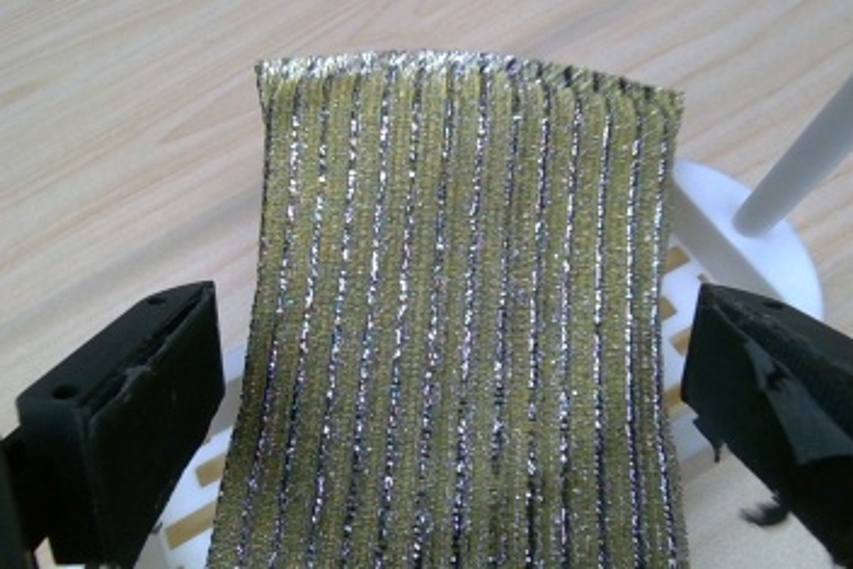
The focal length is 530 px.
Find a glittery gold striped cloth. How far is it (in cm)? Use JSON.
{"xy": [451, 432], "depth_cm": 8.7}
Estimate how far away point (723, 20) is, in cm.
16.4
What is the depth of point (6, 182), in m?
0.18
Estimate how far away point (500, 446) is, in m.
0.09
